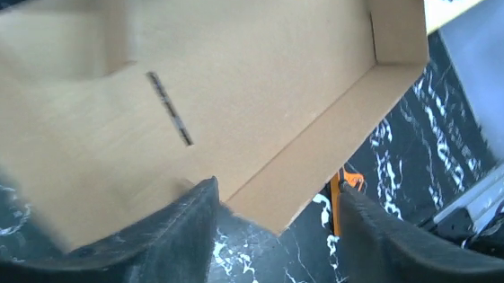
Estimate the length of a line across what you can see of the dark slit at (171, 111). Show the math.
True size ≈ 5.9 cm
Endpoints: (149, 71), (190, 145)
Size in pixels = √((190 - 149)² + (145 - 71)²) = 85 px
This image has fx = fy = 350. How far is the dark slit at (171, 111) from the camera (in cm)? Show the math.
Distance = focal length × true size / size in pixels = 350 × 5.9 / 85 = 24.3 cm
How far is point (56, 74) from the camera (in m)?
0.191
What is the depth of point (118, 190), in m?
0.225
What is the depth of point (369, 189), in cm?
47.9
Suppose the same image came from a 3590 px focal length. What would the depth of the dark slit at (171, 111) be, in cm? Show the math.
Distance = focal length × true size / size in pixels = 3590 × 5.9 / 85 = 249.2 cm
